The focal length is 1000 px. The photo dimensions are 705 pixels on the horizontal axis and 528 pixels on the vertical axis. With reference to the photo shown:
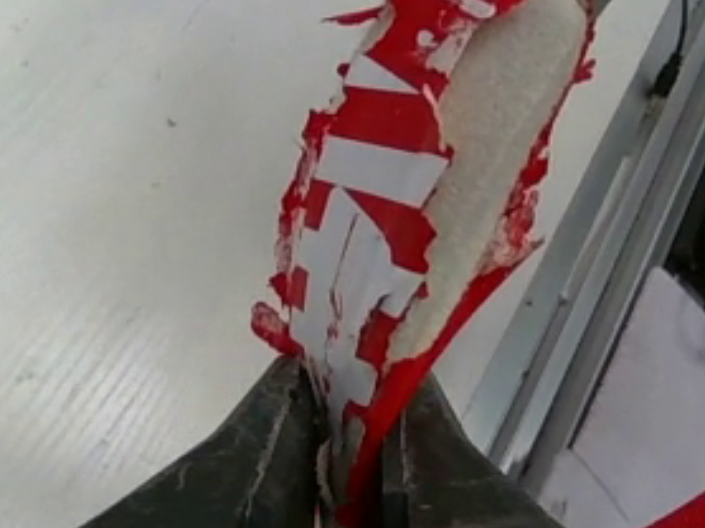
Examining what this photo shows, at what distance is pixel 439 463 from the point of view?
0.334 ft

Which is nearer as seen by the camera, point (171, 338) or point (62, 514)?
point (62, 514)

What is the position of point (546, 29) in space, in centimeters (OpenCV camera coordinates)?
(1.9, -2.3, 9.7)

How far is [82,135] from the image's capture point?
11.46 inches

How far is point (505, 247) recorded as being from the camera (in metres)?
0.105

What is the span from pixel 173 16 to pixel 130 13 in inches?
0.55

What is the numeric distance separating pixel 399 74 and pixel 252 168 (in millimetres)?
217

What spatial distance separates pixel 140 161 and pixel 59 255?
0.124 feet

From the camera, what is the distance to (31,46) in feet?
0.940

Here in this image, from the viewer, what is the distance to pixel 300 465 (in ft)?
0.371

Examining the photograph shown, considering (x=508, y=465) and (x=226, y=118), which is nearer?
(x=226, y=118)

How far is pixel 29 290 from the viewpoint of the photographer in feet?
0.911

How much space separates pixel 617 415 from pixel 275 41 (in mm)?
194

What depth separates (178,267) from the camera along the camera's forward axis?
302 millimetres

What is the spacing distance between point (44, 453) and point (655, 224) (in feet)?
0.843

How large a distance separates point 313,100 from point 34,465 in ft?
0.475

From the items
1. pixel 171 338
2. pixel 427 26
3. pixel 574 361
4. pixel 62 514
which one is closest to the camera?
pixel 427 26

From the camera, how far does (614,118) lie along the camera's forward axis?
0.410m

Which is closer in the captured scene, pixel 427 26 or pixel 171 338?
pixel 427 26

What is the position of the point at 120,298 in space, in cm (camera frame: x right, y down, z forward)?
(-6.7, 1.0, 29.1)

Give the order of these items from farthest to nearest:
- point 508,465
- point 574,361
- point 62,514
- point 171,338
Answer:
point 574,361 > point 508,465 > point 171,338 > point 62,514

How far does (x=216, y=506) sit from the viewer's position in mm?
91

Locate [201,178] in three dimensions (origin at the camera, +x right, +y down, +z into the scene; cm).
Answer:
(-4.6, -2.6, 30.9)
